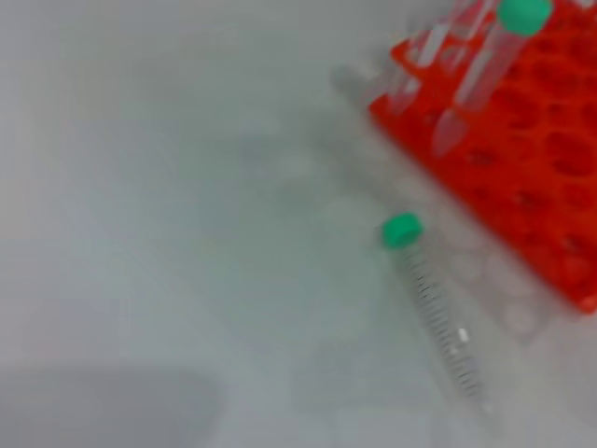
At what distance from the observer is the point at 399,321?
0.28 m

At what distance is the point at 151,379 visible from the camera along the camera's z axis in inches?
9.83

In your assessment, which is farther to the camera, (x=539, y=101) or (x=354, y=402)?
(x=539, y=101)

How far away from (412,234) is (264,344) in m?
0.10

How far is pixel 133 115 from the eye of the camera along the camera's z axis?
1.039ft

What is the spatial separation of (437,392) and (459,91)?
14.6 cm

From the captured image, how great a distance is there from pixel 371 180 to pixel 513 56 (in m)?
0.10

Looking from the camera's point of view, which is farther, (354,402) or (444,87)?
(444,87)

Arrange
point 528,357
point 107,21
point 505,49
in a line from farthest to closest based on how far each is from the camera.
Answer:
point 107,21, point 528,357, point 505,49

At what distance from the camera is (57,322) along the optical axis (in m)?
0.26

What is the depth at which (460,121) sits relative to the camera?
0.29 m

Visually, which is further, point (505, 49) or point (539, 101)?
point (539, 101)

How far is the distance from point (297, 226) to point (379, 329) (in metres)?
0.07

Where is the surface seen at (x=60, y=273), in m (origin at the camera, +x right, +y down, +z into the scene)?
(-0.108, 0.022, 0.267)

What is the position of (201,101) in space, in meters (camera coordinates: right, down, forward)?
(-0.052, -0.073, 0.330)

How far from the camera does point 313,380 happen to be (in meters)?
0.26

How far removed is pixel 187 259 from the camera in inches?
11.02

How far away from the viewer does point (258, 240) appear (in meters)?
0.29

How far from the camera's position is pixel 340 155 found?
0.33 metres

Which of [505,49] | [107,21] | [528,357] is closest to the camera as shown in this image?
[505,49]

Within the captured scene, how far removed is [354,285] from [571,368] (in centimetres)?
11.4

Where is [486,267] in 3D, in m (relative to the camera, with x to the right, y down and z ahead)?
(0.104, 0.022, 0.306)

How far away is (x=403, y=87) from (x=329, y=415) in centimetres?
17.5
